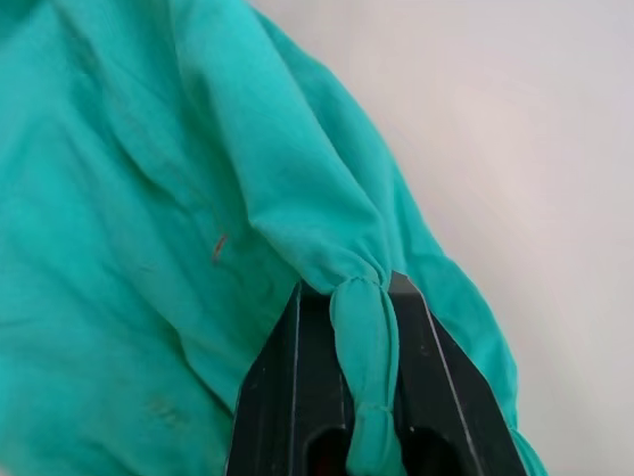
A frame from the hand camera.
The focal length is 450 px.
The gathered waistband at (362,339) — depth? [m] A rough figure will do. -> Roughly 0.06 meters from the viewpoint.
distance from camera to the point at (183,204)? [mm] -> 116 millimeters.
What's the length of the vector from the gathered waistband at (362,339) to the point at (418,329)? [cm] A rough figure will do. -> Straight line: 1 centimeter.
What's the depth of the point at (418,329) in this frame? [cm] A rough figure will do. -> Estimated at 7 centimeters.
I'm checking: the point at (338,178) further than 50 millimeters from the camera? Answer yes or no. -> Yes
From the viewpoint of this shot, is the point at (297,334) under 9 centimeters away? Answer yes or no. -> Yes
